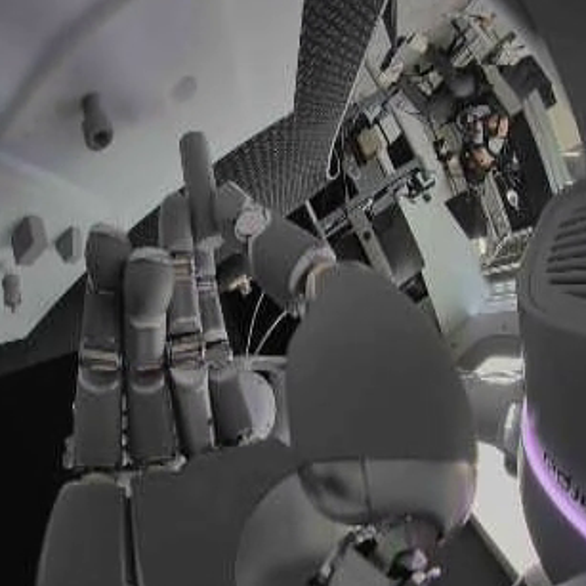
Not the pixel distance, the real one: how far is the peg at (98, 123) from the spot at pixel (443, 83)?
2.791 meters
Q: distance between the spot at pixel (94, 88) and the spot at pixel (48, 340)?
0.383 meters
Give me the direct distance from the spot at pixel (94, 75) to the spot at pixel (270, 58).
0.111 meters
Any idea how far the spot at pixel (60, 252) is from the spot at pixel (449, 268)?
4.034 meters
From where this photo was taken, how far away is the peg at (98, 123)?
0.077 meters
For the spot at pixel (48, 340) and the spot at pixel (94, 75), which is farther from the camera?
the spot at pixel (48, 340)
